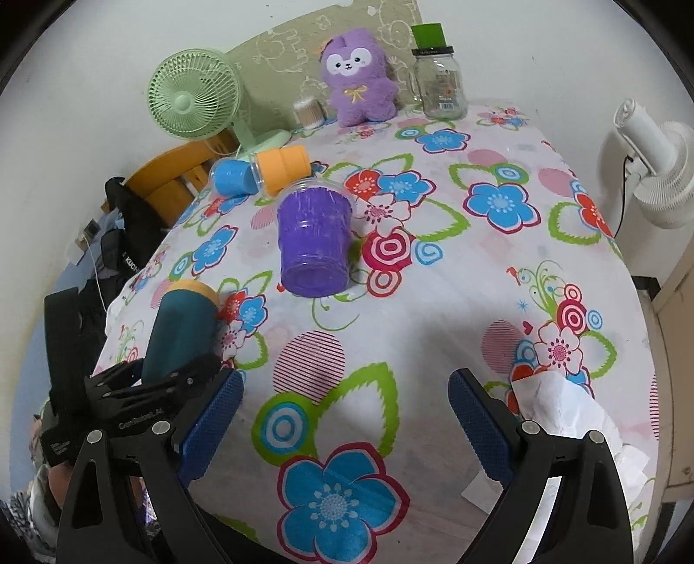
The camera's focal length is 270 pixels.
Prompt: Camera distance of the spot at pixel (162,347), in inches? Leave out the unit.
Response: 7.4

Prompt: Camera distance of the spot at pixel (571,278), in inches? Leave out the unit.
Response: 6.2

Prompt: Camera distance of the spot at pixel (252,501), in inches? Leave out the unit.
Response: 5.6

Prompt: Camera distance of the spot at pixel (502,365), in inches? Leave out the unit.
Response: 5.8

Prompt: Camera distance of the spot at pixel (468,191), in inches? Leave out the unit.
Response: 9.7

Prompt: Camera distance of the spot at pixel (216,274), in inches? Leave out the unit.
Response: 12.0

